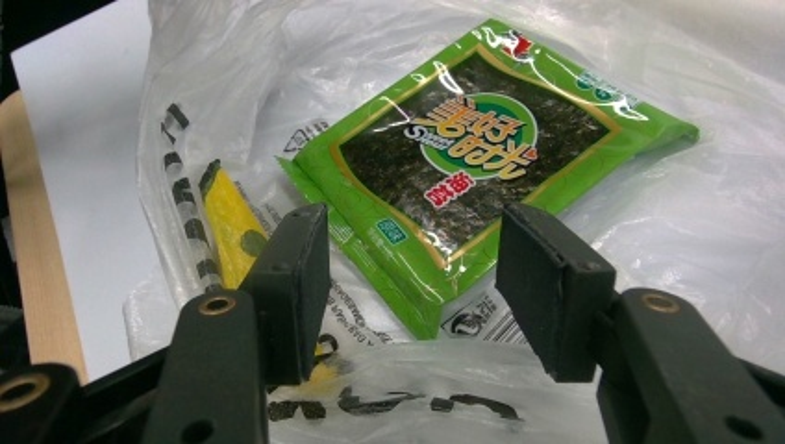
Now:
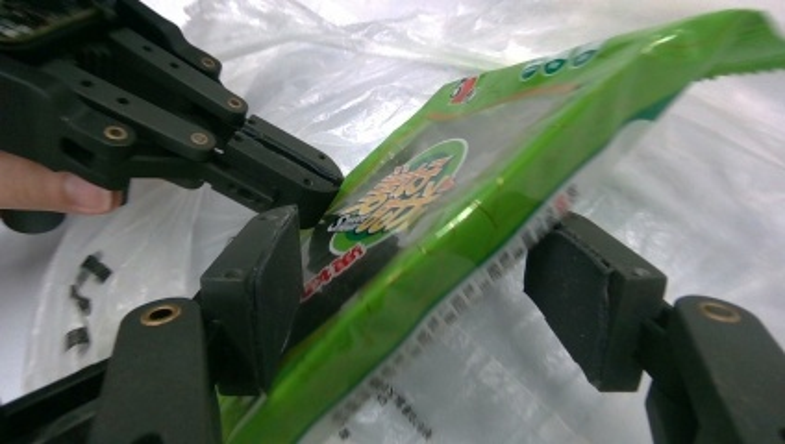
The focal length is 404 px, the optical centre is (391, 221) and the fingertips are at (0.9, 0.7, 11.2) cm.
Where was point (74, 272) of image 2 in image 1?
[163, 114]
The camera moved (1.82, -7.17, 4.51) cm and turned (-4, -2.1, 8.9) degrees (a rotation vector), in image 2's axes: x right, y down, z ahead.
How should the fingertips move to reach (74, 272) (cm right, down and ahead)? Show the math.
Match in image 1: (163, 114)
Lens distortion: small
Without the rotation = (163, 114) rotated by (4, 2.1, -8.9) degrees = (162, 122)
Parallax in y = 122 - 272 = -150 px
Pixels from centre = 122 - 221 = -99 px
Depth = (focal length · move down - pixels from centre · move ahead) / parallax = (404 · (-7.17) - (-99) · 4.51) / (-150) = (-2896.68 - (-446.49)) / (-150) = -2450.19 / (-150) = 16.3 cm
Right of the camera = (x - centre x) · depth / focal length = (74 - 391) · 16.3 / 404 = -12.8 cm
Down from the camera = (y - centre y) · depth / focal length = (272 - 221) · 16.3 / 404 = 2.1 cm
Offset = (right, down, depth) - fingertips = (-12.8, 2.1, 16.3) - (0.9, 0.7, 11.2) = (-13.7, 1.4, 5.1) cm
Between the fingers? no
